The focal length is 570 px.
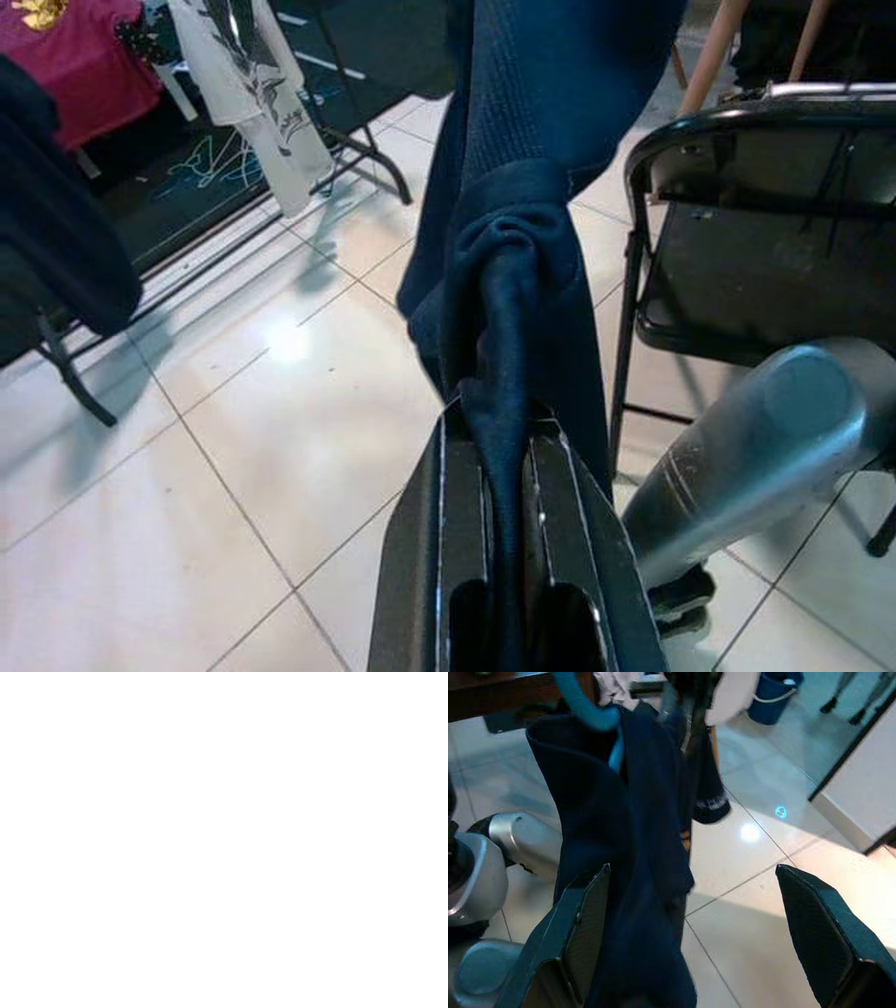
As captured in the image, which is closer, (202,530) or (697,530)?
(697,530)

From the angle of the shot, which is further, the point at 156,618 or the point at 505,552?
the point at 156,618

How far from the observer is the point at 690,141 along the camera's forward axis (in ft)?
1.788

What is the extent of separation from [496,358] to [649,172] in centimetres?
59.9

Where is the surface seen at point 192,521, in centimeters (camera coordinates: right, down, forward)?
(-48.6, 35.8, 106.6)

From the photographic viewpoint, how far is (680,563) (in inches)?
20.40

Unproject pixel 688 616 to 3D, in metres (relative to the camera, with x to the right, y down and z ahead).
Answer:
(0.330, 0.393, 0.780)

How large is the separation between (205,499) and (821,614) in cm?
103.9

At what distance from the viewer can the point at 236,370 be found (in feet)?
4.338

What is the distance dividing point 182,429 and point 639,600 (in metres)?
1.319

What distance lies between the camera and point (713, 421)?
0.445 m

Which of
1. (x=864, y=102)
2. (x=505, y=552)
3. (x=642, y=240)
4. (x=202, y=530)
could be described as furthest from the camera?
(x=202, y=530)

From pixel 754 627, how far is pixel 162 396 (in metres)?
1.241

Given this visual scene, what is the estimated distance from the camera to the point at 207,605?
94.8 cm

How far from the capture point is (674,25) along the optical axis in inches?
5.42

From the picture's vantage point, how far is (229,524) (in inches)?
41.21

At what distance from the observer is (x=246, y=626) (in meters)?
0.915

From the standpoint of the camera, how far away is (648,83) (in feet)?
0.455

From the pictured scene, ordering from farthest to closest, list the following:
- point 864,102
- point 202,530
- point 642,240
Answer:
point 202,530 > point 642,240 > point 864,102

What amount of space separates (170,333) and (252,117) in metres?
0.586

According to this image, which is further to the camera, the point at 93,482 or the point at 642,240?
the point at 93,482

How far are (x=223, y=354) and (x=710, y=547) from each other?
1.178 metres

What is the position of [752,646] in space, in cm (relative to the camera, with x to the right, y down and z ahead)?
(41.6, 43.3, 77.3)
